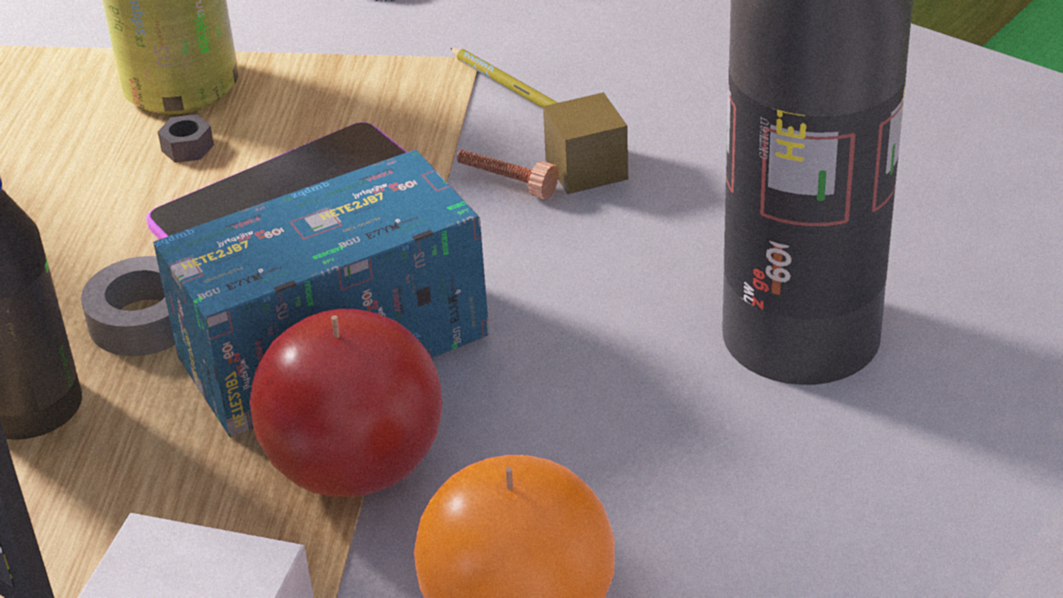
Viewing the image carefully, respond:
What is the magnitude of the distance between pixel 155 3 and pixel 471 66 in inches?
7.35

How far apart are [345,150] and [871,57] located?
35.3 cm

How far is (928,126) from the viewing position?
1027 mm

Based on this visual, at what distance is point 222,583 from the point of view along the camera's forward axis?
0.717 meters

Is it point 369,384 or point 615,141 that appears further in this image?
point 615,141

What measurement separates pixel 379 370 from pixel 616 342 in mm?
158

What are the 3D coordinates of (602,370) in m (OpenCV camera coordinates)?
(0.034, 0.034, 0.883)

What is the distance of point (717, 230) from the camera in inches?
37.91

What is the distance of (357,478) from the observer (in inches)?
30.95

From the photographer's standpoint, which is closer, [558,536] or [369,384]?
[558,536]

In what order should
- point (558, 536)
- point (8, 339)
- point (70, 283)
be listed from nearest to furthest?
point (558, 536) < point (8, 339) < point (70, 283)

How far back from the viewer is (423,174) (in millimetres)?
885

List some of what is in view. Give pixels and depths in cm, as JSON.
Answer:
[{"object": "box", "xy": [322, 264], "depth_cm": 83.4}]

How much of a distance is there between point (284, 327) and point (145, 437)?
0.287ft

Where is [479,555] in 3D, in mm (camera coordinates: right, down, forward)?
(-20, 97, 706)

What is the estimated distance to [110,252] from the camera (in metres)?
0.969

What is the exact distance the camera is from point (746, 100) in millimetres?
790

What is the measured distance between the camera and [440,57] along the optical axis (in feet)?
3.620
